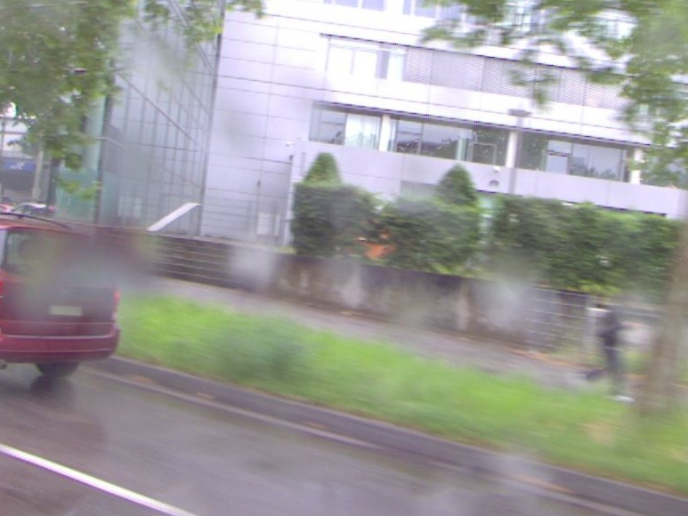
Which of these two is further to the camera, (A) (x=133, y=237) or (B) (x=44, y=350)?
(A) (x=133, y=237)

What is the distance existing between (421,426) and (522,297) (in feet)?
36.5

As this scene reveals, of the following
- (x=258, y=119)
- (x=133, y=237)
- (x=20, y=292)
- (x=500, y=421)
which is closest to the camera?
(x=20, y=292)

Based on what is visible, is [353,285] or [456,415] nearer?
[456,415]

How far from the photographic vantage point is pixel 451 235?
66.6ft

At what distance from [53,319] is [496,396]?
16.1 ft

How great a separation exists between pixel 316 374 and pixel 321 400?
42.0 inches

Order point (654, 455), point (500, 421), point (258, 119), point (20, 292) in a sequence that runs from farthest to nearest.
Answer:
point (258, 119) → point (500, 421) → point (654, 455) → point (20, 292)

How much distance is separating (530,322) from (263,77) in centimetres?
3429

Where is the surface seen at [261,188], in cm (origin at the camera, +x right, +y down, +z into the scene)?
(-470, -382, 4985)

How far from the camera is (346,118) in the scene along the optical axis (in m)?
51.6

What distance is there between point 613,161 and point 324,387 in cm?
4694

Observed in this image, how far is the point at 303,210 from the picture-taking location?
21890 mm

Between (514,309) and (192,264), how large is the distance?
9.70 m

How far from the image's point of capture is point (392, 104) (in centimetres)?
5006

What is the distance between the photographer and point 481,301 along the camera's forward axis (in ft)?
62.5

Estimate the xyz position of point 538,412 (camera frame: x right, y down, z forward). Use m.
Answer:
(2.00, 1.53, 9.00)

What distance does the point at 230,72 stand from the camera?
163 feet

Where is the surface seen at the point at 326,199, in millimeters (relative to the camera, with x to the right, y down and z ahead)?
(-435, -1388, 21606)

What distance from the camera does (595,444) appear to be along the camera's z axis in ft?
26.3

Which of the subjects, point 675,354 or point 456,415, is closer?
point 456,415

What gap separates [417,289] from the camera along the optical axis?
19927mm

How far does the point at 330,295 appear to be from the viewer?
21230 millimetres
